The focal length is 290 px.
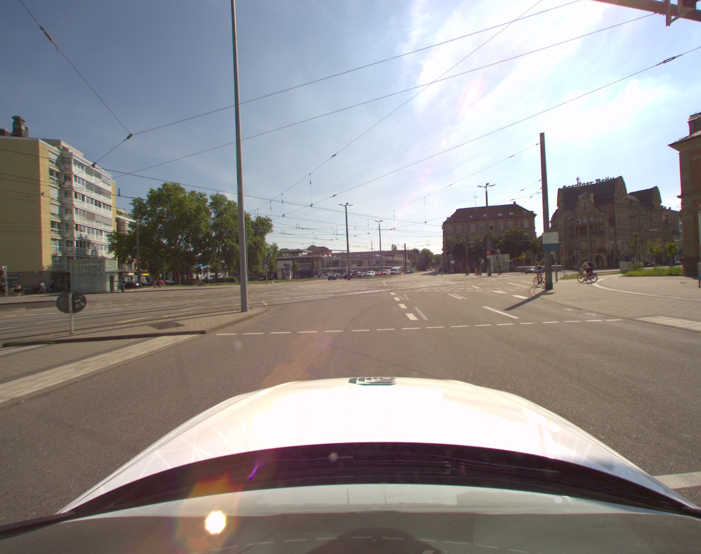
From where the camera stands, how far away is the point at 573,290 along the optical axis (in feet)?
52.8

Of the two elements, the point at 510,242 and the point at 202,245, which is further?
the point at 510,242

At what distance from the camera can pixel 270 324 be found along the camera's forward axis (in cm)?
904

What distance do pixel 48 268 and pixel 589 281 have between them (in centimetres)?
6963

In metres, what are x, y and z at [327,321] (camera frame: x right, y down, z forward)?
(-0.71, 1.40, 9.32)

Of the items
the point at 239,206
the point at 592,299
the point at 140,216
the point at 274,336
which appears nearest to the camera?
the point at 274,336

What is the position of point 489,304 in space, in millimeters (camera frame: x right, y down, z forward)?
(6180, 1204, 12316)

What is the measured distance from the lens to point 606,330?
265 inches

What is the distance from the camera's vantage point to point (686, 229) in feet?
70.7

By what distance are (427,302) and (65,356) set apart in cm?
1235

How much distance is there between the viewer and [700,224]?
15519mm

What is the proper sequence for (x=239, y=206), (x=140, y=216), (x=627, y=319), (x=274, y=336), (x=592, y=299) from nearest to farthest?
(x=274, y=336)
(x=627, y=319)
(x=239, y=206)
(x=592, y=299)
(x=140, y=216)

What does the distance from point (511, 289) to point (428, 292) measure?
6.46 m

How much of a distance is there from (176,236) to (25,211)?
64.4ft

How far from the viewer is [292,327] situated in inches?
337

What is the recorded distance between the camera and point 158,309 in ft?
48.5

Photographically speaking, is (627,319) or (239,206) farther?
(239,206)

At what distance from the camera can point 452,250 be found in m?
70.1

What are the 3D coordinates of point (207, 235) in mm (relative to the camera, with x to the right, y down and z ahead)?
(-27778, -8079, 57730)

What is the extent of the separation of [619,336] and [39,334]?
15.3 m

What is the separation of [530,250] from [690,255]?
56.9 metres

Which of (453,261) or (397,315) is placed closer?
(397,315)

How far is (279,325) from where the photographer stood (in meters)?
8.70
